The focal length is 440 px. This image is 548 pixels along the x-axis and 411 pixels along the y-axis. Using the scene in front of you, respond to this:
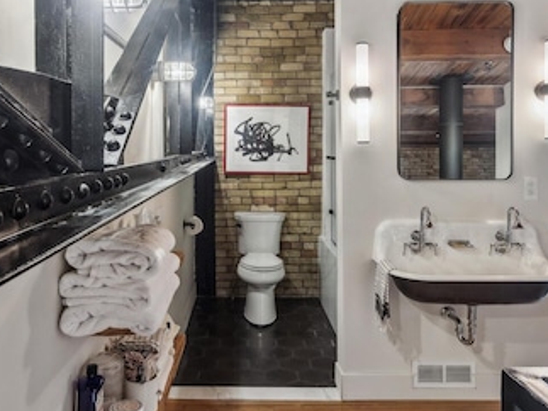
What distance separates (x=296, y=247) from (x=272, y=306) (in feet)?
2.12

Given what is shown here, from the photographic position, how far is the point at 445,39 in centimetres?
259

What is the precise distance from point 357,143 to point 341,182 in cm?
24

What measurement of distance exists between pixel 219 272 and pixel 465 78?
2.59 meters

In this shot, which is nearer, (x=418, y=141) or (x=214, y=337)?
(x=418, y=141)

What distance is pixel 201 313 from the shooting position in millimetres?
3782

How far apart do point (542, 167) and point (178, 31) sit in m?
2.42

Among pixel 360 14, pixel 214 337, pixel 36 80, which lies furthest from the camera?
pixel 214 337

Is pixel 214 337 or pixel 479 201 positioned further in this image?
pixel 214 337

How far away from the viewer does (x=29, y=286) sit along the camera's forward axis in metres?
1.06

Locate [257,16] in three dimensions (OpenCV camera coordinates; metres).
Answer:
(-0.15, -1.69, 3.78)

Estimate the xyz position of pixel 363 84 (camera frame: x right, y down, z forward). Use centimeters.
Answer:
(51, -70, 247)

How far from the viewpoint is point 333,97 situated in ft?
10.1

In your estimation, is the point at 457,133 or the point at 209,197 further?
the point at 209,197

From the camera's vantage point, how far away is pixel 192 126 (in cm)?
310

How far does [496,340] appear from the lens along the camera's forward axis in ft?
8.71

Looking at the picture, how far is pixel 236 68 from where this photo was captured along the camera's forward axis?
3841 mm

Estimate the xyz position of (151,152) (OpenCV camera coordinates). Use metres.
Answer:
(-0.70, -0.32, 2.54)

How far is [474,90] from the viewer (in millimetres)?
2741

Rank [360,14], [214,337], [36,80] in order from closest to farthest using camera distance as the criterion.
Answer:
[36,80] → [360,14] → [214,337]

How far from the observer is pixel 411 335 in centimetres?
265

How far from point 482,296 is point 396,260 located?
470 millimetres

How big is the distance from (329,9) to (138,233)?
3.26m
